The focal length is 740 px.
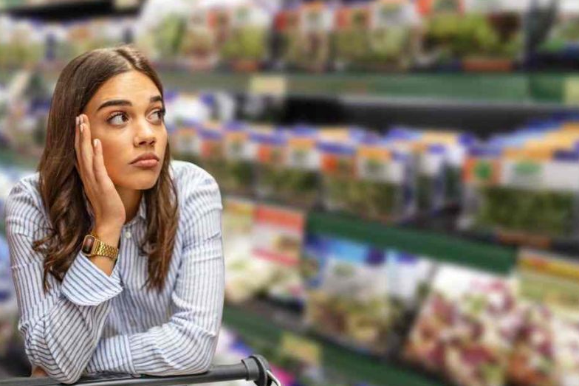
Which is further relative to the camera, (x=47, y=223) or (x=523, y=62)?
(x=523, y=62)

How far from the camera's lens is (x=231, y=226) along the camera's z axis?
2.16 m

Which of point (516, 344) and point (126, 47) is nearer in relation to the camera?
point (126, 47)

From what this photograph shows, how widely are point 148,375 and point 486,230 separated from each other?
1168mm

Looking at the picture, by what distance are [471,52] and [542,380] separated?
2.36 ft

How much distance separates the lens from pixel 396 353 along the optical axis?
5.94ft

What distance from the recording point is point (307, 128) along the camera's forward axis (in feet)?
7.31

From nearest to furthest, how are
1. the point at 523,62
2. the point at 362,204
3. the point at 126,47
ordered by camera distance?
the point at 126,47 < the point at 523,62 < the point at 362,204

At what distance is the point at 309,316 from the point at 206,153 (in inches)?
23.9

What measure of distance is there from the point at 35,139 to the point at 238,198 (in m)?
1.20

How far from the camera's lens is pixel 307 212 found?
1892 mm

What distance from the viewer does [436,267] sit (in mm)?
1970

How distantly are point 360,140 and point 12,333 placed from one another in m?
1.44

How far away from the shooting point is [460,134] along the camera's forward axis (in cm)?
199

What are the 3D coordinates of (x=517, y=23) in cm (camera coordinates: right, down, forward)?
(47, -35, 152)

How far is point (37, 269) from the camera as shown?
481 mm

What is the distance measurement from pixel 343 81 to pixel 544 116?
0.64 m

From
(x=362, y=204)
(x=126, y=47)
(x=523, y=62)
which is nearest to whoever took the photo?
(x=126, y=47)

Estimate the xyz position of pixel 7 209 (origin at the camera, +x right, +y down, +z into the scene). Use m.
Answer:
(-0.18, 0.01, 0.47)

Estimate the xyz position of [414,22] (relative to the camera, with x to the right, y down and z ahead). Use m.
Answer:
(0.29, -0.40, 1.72)

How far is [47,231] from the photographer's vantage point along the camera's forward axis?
477 millimetres

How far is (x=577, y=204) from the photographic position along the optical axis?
4.69ft
